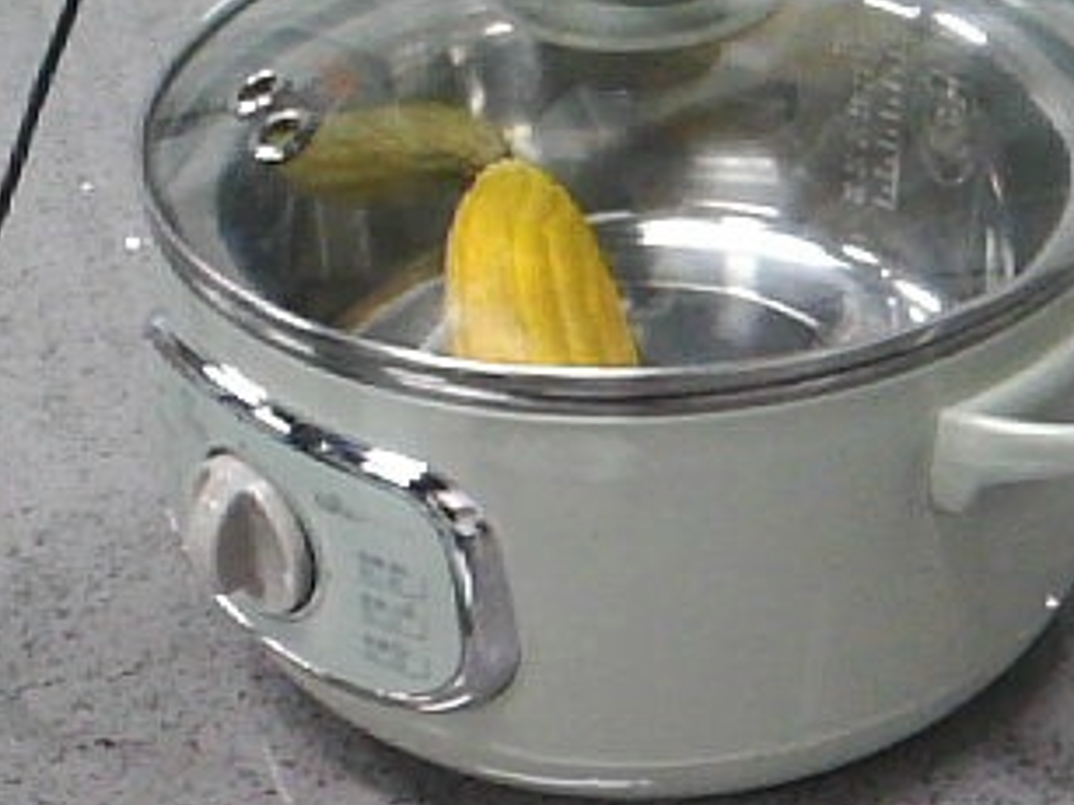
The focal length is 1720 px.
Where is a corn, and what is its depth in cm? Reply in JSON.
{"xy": [530, 292], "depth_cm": 43.8}
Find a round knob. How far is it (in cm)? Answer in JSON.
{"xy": [250, 554], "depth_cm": 38.6}
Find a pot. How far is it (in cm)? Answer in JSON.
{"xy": [911, 92], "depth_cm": 46.9}
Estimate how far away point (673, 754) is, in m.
0.394
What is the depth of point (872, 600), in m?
0.374
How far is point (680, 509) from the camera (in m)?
0.347
